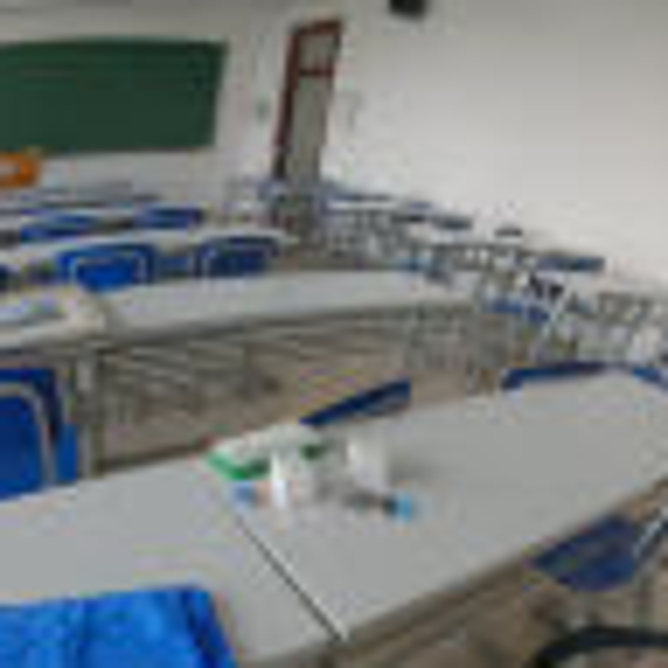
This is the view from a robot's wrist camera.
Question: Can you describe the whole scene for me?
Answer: This is a blurry view of a classroom with rows of light grey tables and blue chairs, and no people in sight. A few small items, including two white blocky objects and a green and white item, sit on the nearest table, with a piece of blue fabric at its edge. A green board and a door with a reddish-brown frame are in the background.

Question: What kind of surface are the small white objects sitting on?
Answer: They are sitting on a smooth, light grey tabletop.

Question: How far is the green chalkboard seen at (17, 107) from where the picture was taken?
Answer: 5.86 metres

Question: Which is nearest the camera out of point (608, 420) and the blue towel seen at (80, 650)?
Answer: The blue towel seen at (80, 650)

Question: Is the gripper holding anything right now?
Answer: No, nothing appears to be held by the gripper in this view.

Question: When you look at this photo, can you tell me which of the two, point (212, 38) or point (38, 351), is positioned farther away from the camera that took it?
Answer: Point (212, 38)

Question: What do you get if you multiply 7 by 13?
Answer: Multiplying 7 by 13 gives 91.

